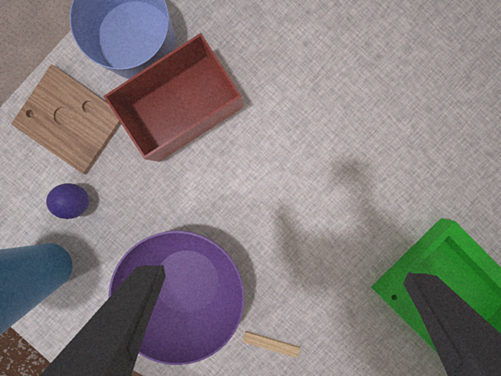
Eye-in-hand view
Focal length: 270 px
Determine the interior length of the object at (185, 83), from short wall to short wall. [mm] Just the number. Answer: 121
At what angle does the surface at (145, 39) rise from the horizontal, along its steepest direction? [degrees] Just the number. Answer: 0
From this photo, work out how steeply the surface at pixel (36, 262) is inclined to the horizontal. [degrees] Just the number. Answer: 82
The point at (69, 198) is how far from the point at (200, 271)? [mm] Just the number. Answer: 174
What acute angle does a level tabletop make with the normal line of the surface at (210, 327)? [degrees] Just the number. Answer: 39
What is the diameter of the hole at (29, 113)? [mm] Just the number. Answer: 10
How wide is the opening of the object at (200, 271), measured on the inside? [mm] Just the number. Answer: 144
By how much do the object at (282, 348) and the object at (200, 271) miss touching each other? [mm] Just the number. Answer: 40
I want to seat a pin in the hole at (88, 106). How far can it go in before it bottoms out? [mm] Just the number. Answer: 4
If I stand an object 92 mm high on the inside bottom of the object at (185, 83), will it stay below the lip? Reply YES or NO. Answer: NO
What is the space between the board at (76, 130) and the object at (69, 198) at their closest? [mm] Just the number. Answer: 15
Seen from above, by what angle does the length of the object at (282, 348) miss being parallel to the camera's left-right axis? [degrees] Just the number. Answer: 17
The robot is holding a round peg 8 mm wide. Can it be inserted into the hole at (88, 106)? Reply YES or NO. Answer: YES
